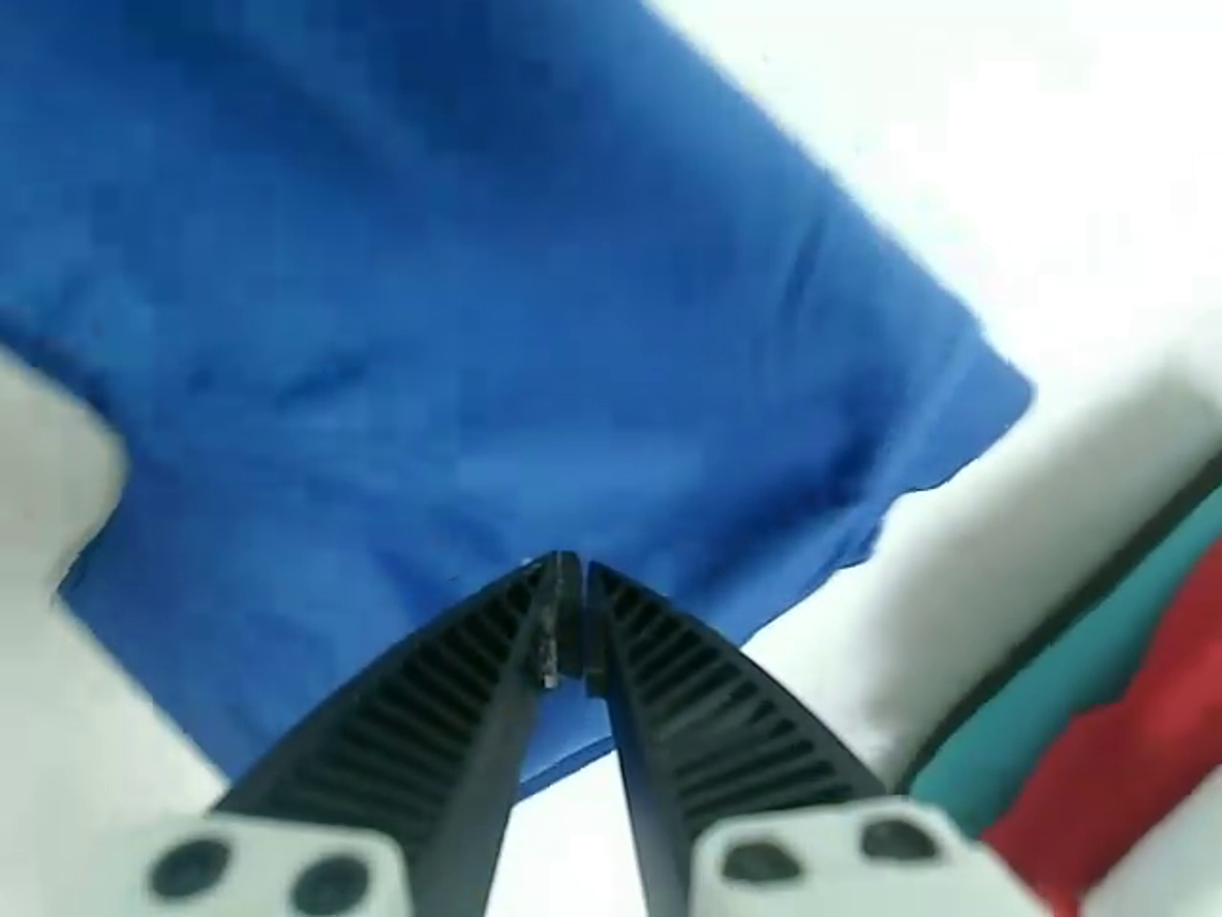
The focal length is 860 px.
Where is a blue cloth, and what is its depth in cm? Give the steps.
Location: (478, 289)
Endpoints: (85, 398), (847, 195)
Apparent size = sqrt((847 - 85)^2 + (398 - 195)^2) = 789 px
Real size ≈ 17.9 cm
Depth = focal length * real size / apparent size = 860 * 17.9 / 789 = 19.5 cm
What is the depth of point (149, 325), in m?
0.196
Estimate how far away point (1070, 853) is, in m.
0.173
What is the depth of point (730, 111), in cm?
18.9
